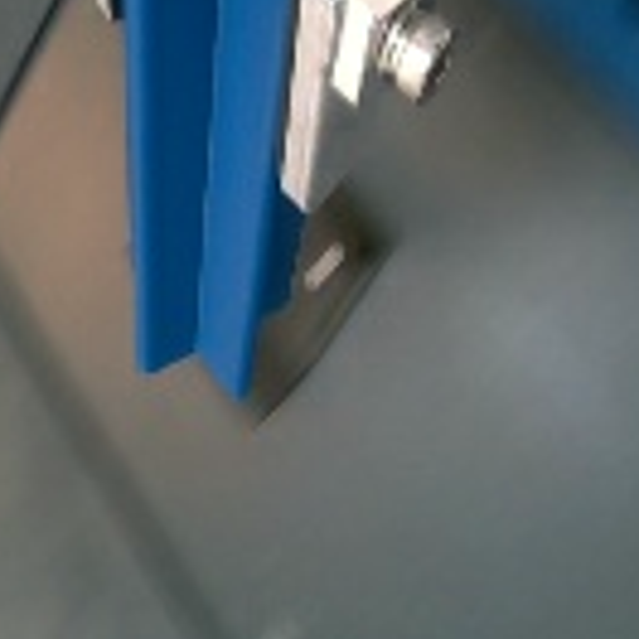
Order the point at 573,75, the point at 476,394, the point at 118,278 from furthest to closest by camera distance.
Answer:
the point at 118,278, the point at 476,394, the point at 573,75

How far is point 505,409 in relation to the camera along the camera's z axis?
1.441 ft

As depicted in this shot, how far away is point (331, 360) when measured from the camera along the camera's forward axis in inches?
18.52

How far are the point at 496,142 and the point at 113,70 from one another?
0.258m

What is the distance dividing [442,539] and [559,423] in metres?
0.081

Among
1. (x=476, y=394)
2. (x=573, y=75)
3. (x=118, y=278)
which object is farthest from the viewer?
(x=118, y=278)

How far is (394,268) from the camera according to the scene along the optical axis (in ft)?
1.487

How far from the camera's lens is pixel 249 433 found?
0.493m

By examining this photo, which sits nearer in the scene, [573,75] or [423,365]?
[573,75]

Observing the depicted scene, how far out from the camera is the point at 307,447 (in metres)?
0.480

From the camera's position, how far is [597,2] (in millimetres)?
361

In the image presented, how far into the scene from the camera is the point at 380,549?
46.9cm

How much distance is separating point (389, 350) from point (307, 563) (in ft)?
0.374

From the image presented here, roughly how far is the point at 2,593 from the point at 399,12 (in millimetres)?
470

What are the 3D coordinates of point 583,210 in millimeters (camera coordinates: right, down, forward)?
(135, -44, 418)

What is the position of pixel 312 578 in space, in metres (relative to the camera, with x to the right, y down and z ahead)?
(-0.006, 0.118, 0.485)

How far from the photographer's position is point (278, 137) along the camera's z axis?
12.7cm

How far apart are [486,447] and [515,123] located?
0.134 m

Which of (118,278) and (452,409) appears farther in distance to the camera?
(118,278)

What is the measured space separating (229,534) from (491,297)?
20.2 centimetres

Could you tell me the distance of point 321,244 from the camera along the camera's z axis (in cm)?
45.5

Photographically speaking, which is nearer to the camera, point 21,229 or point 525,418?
point 525,418

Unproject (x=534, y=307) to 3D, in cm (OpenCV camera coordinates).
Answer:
(11.3, -0.6, 43.0)
